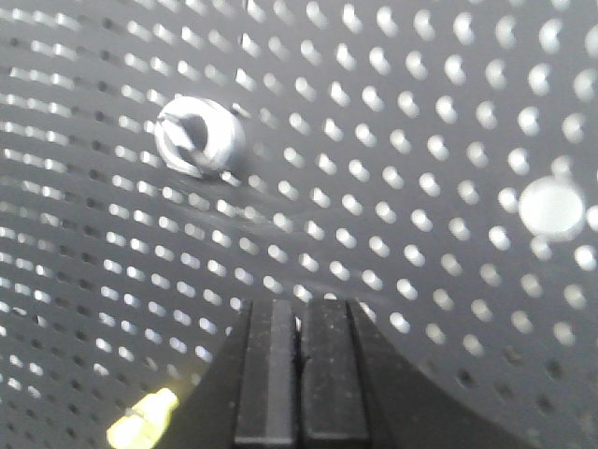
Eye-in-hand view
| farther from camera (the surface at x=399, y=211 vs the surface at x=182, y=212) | The surface at x=182, y=212 |
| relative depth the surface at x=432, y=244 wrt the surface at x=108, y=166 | -59 mm |
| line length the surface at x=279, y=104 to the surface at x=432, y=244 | 99 mm |
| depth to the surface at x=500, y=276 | 201 mm |
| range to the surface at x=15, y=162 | 291 mm |
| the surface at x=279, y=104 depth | 229 mm |
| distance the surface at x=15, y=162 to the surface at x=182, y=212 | 124 mm |
